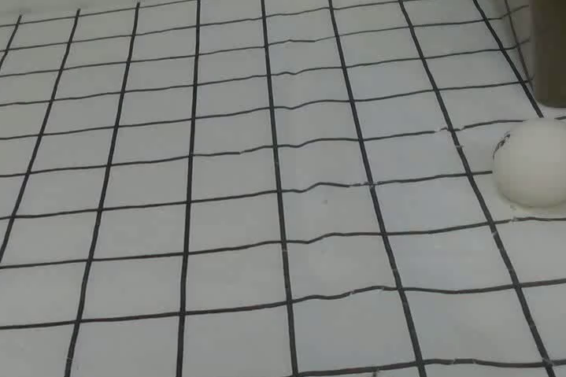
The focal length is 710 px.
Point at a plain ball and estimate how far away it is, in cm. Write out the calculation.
Pixel: (541, 158)
Edge pixels: (540, 118), (540, 206)
Span in pixels = 206 − 118 = 88 px
Real span ≈ 3.9 cm
Distance from the camera = focal length × real span ÷ span in pixels = 710 × 3.9 ÷ 88 = 31.5 cm
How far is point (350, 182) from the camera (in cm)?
36.4
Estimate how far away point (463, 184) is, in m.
0.351
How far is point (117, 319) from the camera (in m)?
0.317
